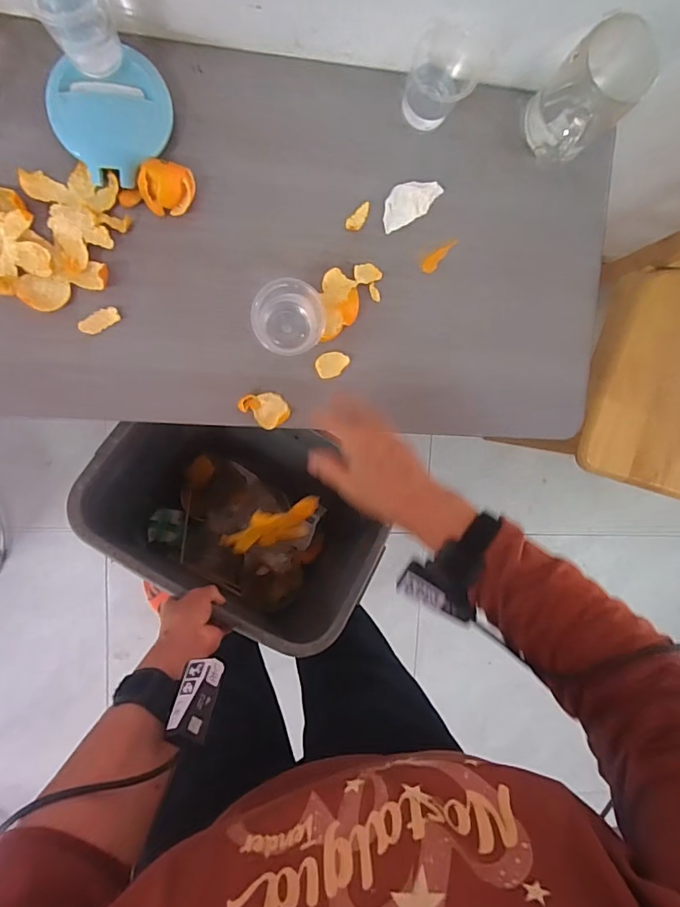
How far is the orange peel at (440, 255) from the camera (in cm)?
56.3
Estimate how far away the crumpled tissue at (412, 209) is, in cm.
54.0
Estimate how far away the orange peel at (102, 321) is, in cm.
51.4
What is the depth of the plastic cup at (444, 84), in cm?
51.3
